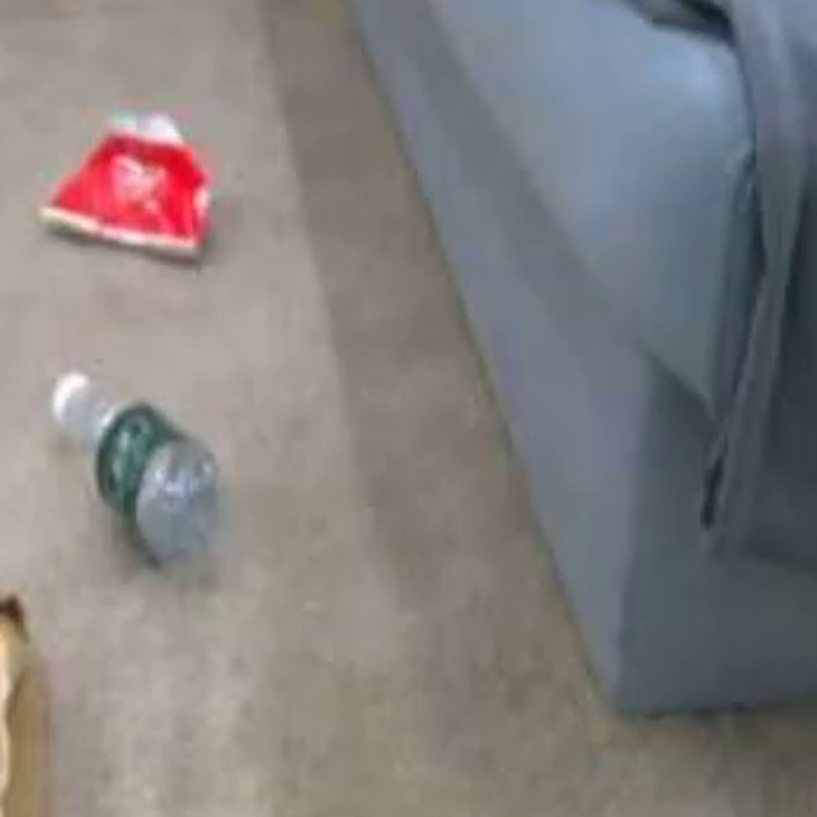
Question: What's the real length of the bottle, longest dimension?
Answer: About 15.4 cm, I think.

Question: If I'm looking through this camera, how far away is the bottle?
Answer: The camera is 71.4 cm from the bottle.

